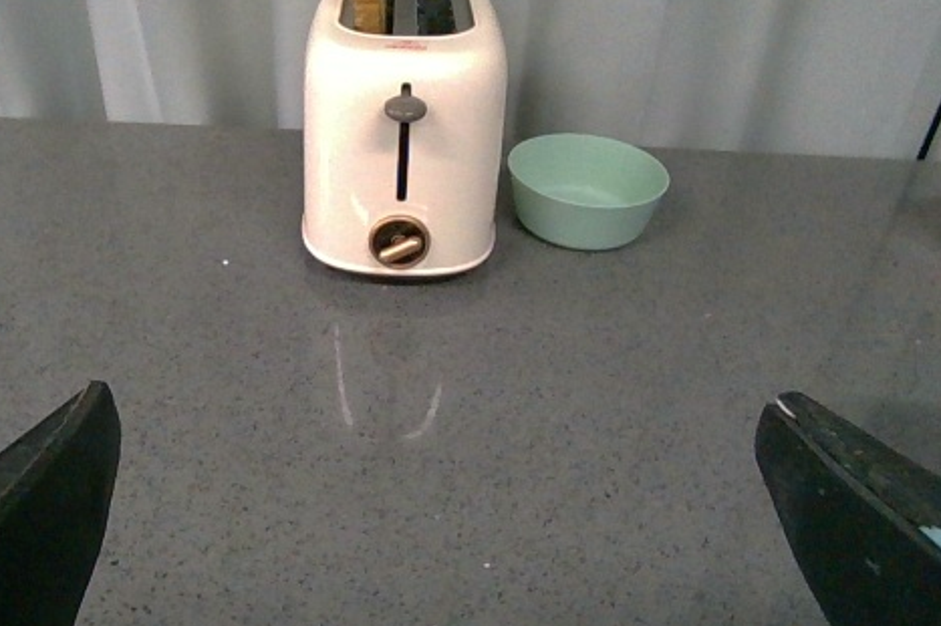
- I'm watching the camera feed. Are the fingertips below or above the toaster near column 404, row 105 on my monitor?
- below
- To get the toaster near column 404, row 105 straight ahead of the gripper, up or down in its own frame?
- down
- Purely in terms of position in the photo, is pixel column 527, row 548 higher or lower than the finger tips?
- lower
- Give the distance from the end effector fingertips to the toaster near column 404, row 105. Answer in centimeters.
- 37.2 centimeters
